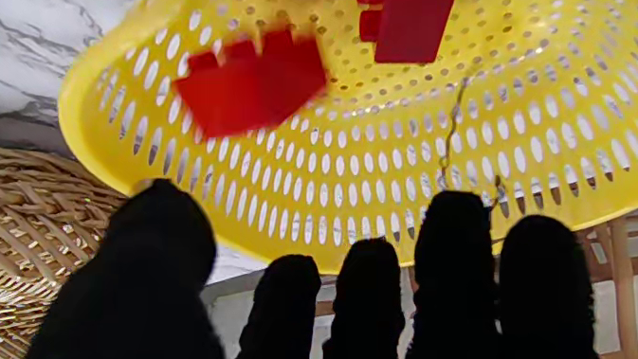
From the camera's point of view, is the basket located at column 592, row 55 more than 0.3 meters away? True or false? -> false
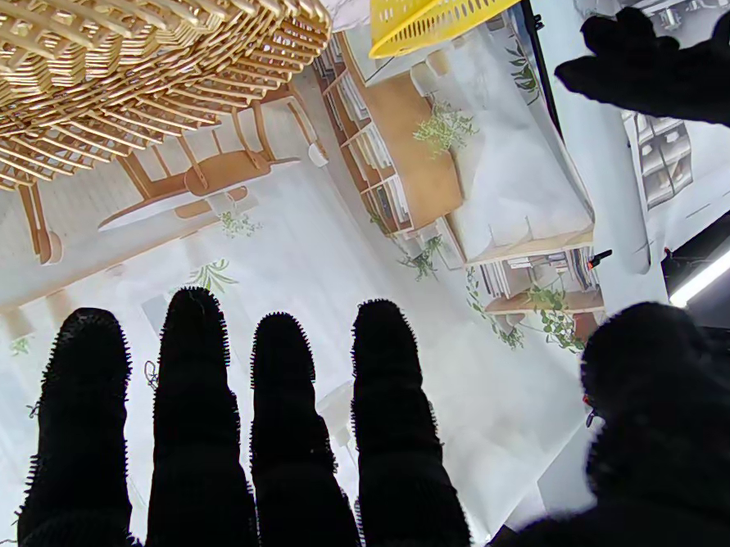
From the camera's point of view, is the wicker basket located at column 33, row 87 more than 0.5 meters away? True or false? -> false
